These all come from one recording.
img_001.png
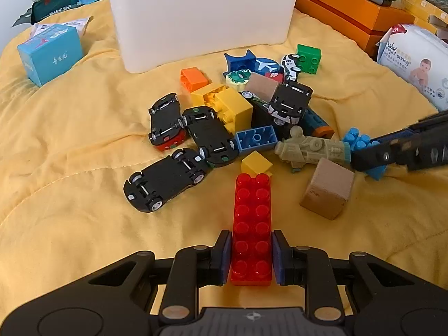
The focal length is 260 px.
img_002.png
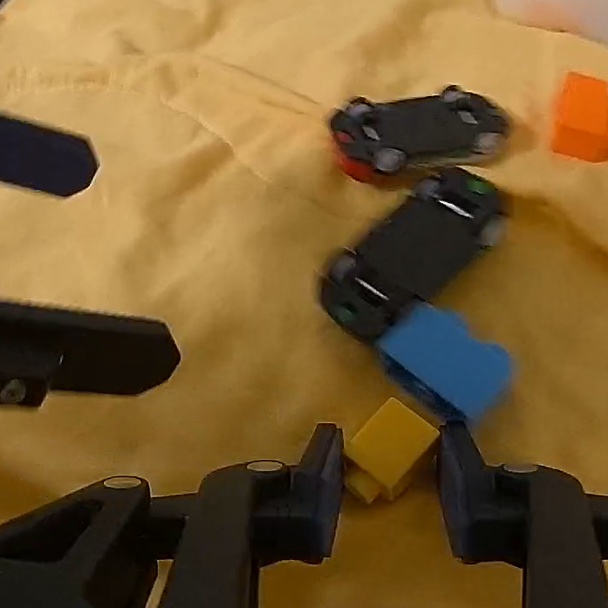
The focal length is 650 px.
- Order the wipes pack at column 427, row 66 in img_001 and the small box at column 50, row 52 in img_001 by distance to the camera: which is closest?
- The small box.
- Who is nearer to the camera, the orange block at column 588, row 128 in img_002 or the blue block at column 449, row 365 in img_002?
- The blue block.
